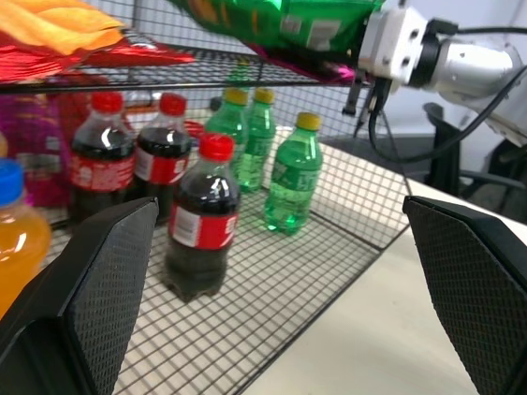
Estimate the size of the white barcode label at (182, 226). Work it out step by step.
Real size ≈ 2.1 cm
Opposite edges: (174, 225), (198, 228)
Size in pixels = √((198 − 174)² + (228 − 225)²) = 24 px
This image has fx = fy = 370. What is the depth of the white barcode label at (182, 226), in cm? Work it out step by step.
Depth = focal length × real size ÷ size in pixels = 370 × 2.1 ÷ 24 = 32.4 cm
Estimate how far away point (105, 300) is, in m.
0.069
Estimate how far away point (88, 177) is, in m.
0.340
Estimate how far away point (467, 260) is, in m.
0.075
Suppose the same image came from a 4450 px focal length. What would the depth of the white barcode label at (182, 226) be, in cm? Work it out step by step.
Depth = focal length × real size ÷ size in pixels = 4450 × 2.1 ÷ 24 = 389.4 cm
